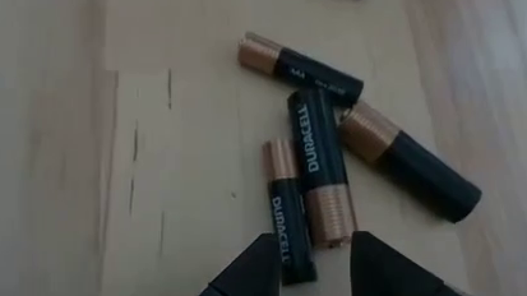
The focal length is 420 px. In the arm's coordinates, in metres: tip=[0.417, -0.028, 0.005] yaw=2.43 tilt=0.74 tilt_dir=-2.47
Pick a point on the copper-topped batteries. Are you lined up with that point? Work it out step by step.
Copper-topped batteries: pixel (318, 181)
Spot straight below the gripper: (299, 249)
Error right in the image ≈ 0.006 m
Error up in the image ≈ 0.019 m
Image right, in the arm's axes = (cos(yaw), sin(yaw)) = (cos(2.43), sin(2.43)) = (-0.757, 0.653)
Image up, in the arm's axes = (-sin(yaw), cos(yaw)) = (-0.653, -0.757)
Move = error right · image right + error up · image up = 0.006 · (-0.757, 0.653) + 0.019 · (-0.653, -0.757) = (-0.017, -0.010) m
New position = tip + move = (0.417, -0.028) + (-0.017, -0.010) = (0.400, -0.038) m
Distance to move = √((-0.017)² + (-0.010)²) = 0.01972 m
Lined up (within 0.02 m)? 0.01972 < 0.02, so yes
